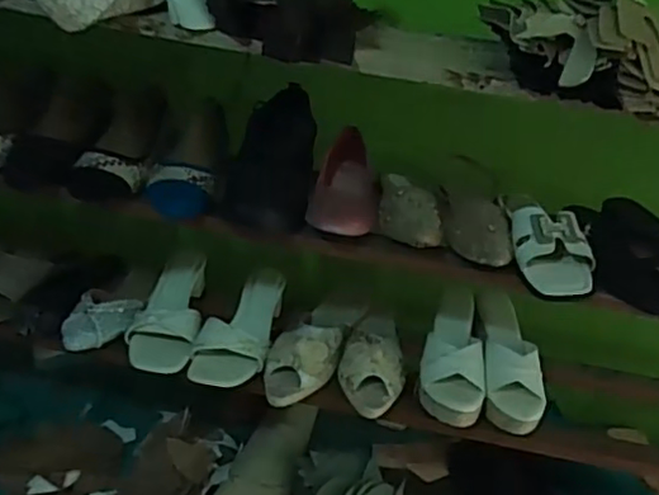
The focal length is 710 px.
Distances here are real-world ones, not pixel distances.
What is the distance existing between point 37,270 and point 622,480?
988mm

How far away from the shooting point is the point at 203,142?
0.90 m

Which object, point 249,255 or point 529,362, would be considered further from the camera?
point 249,255

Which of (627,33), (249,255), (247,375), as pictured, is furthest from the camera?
(249,255)

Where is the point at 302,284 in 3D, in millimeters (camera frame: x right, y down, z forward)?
(-46, 63, 1207)

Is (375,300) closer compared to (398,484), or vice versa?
(398,484)

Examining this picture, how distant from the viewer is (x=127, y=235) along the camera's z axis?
47.89 inches

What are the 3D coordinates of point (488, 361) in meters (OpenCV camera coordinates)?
(0.209, 0.149, 0.928)

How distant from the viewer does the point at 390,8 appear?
1063 millimetres

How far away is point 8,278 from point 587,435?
98.7 centimetres

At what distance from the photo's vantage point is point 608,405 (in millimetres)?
1248

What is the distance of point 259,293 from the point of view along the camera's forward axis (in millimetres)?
1024

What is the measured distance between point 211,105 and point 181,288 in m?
0.26

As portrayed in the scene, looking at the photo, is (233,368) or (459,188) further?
(459,188)

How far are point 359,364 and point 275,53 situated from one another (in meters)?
0.41

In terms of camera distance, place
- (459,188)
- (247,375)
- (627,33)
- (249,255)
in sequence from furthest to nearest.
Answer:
(249,255), (459,188), (247,375), (627,33)

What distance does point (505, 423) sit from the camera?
89.0 centimetres

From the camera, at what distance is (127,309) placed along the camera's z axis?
3.274ft

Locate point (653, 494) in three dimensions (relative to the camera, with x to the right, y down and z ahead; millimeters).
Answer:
(532, 405, 1153)

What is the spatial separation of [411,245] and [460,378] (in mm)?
215

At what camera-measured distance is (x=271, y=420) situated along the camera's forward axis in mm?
1149

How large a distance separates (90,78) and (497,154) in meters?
0.58

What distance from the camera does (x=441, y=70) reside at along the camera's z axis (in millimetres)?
723
